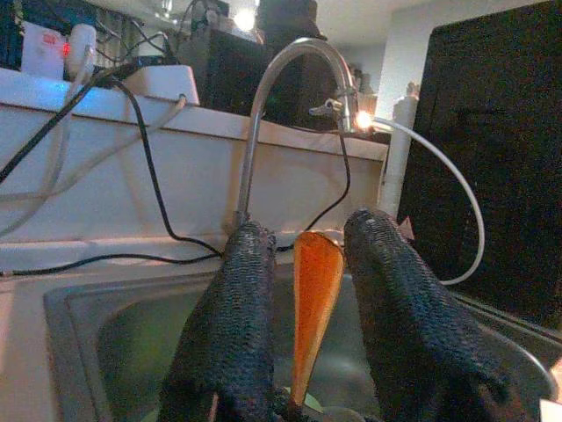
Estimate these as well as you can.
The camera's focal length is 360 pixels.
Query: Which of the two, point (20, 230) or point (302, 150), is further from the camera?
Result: Point (302, 150)
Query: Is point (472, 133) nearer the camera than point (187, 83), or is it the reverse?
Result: Point (187, 83)
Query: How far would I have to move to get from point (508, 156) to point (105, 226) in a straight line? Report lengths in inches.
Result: 23.4 inches
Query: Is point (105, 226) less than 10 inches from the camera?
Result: Nope
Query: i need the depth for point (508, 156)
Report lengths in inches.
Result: 21.0 inches
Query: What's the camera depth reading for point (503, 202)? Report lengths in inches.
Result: 21.3 inches
